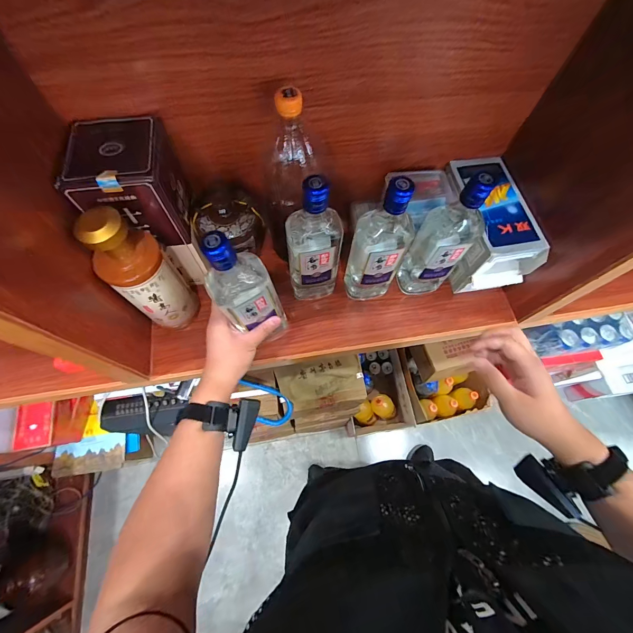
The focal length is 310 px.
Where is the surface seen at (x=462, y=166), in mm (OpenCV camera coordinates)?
(236, -243, 507)

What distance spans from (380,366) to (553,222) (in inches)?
38.26

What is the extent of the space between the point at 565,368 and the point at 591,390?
0.826 feet

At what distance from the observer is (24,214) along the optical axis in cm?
29.3

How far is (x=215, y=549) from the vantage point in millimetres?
1198

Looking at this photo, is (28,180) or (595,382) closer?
(28,180)

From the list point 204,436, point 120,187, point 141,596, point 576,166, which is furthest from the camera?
point 576,166

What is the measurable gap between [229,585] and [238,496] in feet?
0.953

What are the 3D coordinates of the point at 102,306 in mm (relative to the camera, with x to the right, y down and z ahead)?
(-266, -13, 389)

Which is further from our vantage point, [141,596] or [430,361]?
[430,361]

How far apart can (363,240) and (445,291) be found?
217 mm

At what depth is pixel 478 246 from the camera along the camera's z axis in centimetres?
47.6

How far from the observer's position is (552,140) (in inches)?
17.02

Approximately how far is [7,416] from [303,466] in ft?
3.472

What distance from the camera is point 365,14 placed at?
0.329 m

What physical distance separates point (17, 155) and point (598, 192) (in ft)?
2.139

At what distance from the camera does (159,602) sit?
0.279 meters

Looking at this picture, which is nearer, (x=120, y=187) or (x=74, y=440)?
(x=120, y=187)

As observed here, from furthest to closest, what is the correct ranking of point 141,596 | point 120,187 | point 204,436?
point 204,436 → point 120,187 → point 141,596

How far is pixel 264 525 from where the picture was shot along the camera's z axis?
4.144 ft

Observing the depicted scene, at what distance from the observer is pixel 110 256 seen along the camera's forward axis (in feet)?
1.179

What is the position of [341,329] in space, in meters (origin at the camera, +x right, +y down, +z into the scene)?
(0.043, 0.023, 0.550)

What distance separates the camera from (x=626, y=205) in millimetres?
377
